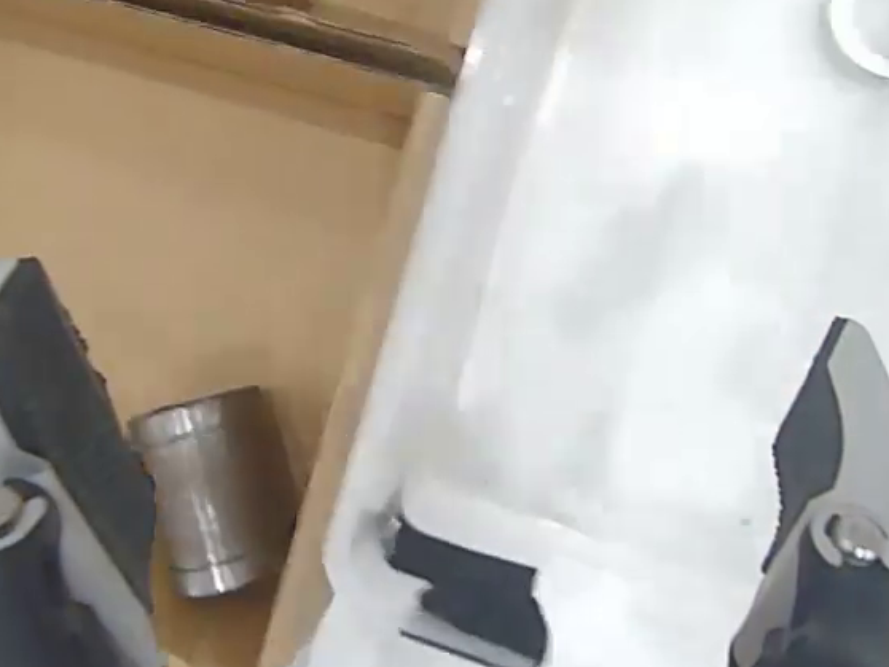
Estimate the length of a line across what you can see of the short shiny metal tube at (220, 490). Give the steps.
True size ≈ 7.2 cm
Opposite edges: (197, 398), (246, 591)
Size in pixels = √((246 − 197)² + (591 − 398)²) = 199 px
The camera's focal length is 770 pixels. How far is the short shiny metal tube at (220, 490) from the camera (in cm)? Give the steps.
Distance = focal length × true size ÷ size in pixels = 770 × 7.2 ÷ 199 = 27.9 cm
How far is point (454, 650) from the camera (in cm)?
21.1
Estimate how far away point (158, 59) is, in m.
0.327
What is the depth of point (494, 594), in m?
0.237
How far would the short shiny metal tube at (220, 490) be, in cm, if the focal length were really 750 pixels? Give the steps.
Distance = focal length × true size ÷ size in pixels = 750 × 7.2 ÷ 199 = 27.1 cm
